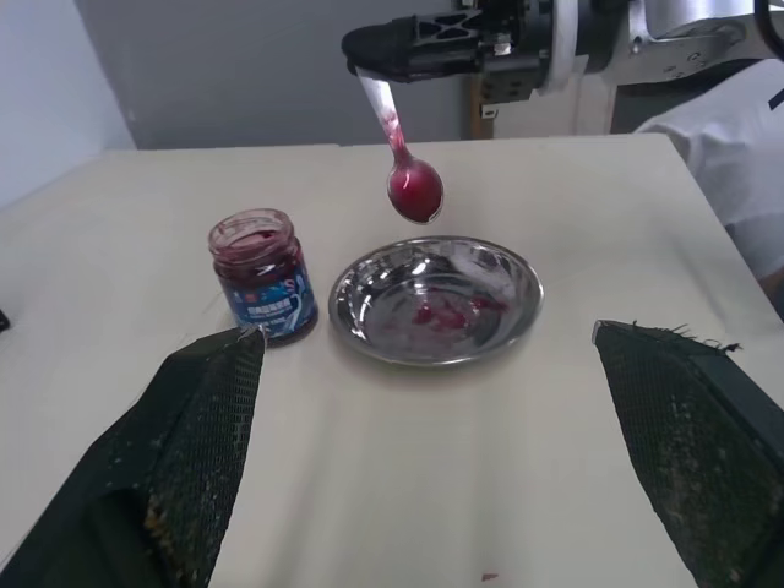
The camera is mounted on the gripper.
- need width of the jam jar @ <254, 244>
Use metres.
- Approx. 0.052 m
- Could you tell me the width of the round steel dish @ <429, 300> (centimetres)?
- Approx. 13.8 cm
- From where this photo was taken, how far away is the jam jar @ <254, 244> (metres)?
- Approx. 0.291 m
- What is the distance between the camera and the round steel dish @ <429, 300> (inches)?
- Approx. 13.5 in
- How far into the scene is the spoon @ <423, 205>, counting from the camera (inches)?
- Approx. 12.2 in
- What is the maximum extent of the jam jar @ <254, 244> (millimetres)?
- Approx. 91 mm
